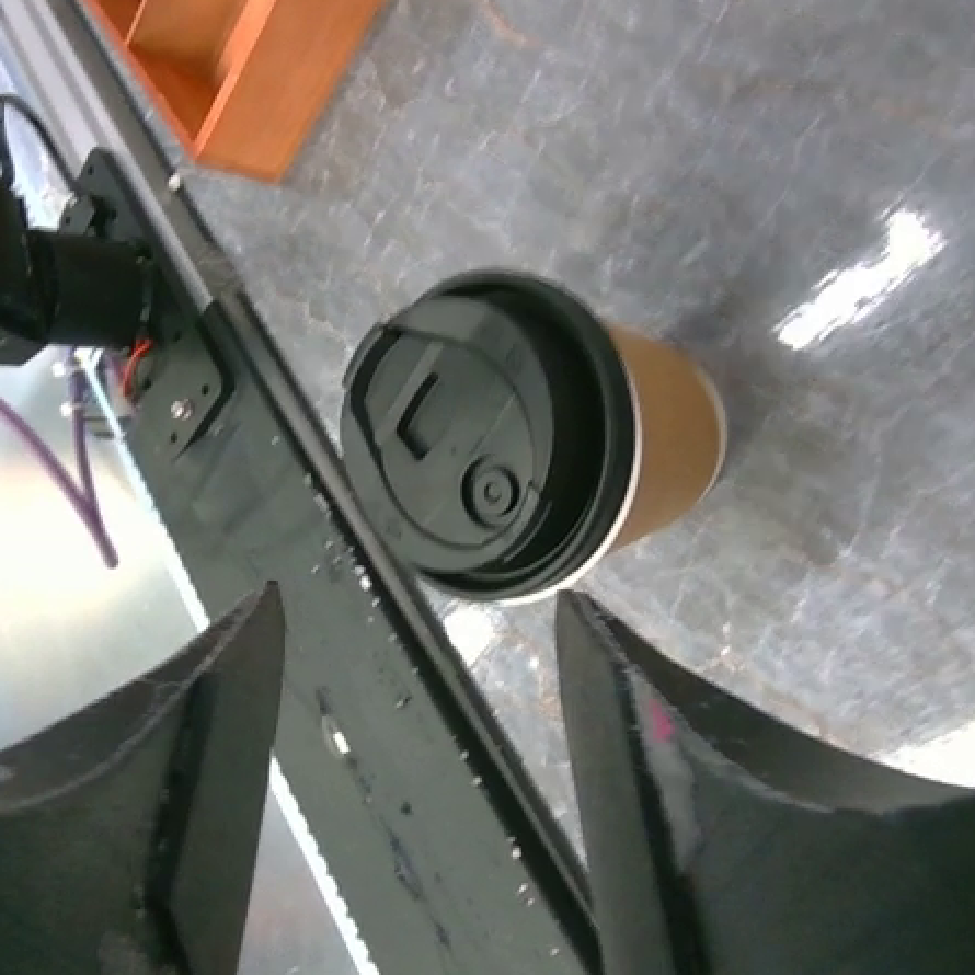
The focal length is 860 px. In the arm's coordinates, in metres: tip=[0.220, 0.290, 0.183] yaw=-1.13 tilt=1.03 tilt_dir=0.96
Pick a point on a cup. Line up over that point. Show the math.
Cup: at (524, 434)
Going straight down, the gripper lands at: (754, 541)
Error right in the image: about -0.017 m
Error up in the image: about 0.032 m
Image right, in the arm's axes = (cos(yaw), sin(yaw)) = (cos(-1.13), sin(-1.13)) = (0.427, -0.904)
Image up, in the arm's axes = (-sin(yaw), cos(yaw)) = (0.904, 0.427)
Move = error right * image right + error up * image up = -0.017 * (0.427, -0.904) + 0.032 * (0.904, 0.427) = (0.022, 0.029) m
New position = tip + move = (0.220, 0.290) + (0.022, 0.029) = (0.242, 0.319) m
Length of the move = sqrt(0.022^2 + 0.029^2) = 0.036 m
Already lined up (within 0.02 m)? 0.036 >= 0.02, so no
